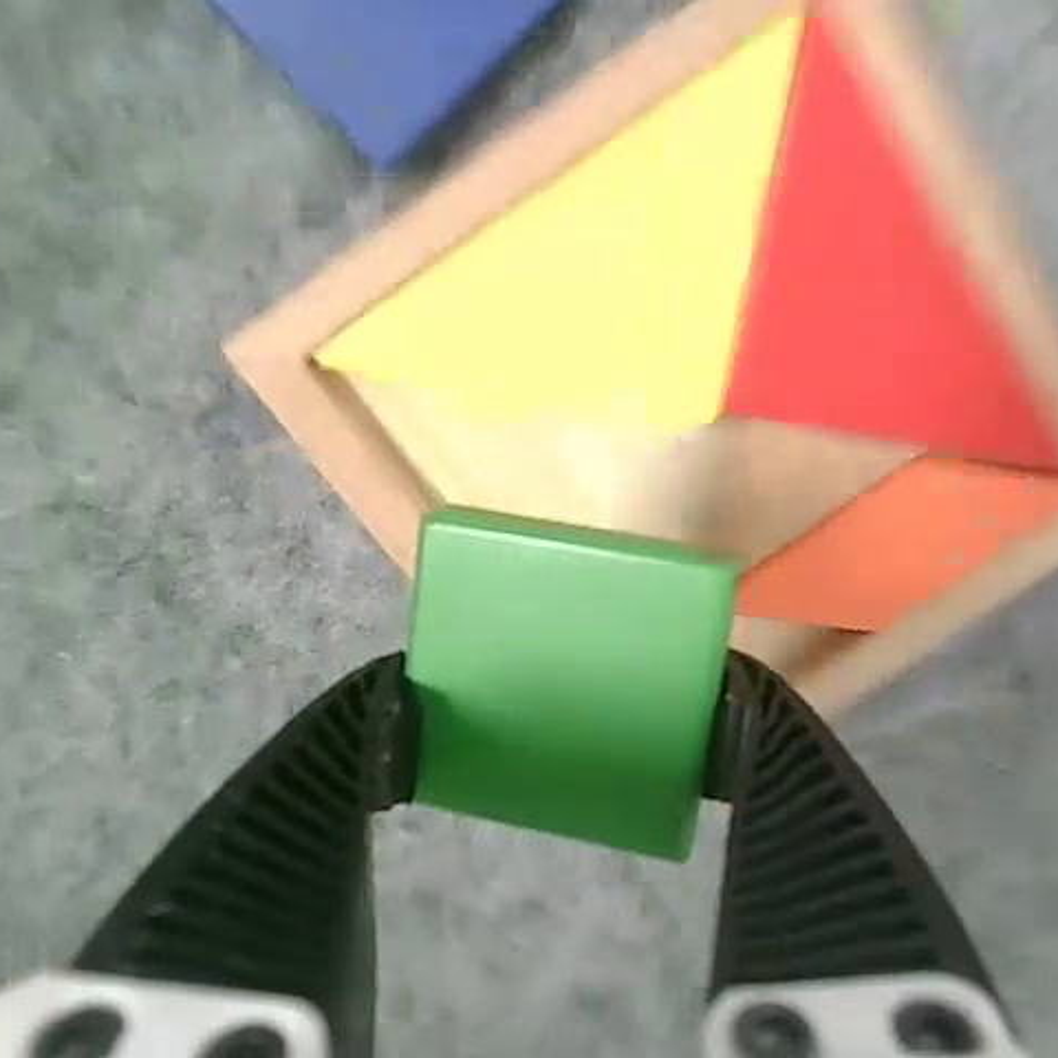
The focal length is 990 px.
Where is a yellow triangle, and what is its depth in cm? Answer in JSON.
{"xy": [587, 307], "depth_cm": 17.5}
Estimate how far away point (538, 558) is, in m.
0.114
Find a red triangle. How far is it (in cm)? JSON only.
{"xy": [871, 340], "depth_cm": 18.2}
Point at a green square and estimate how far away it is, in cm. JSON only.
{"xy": [567, 644], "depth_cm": 11.6}
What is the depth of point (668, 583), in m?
0.112
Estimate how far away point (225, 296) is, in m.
0.174
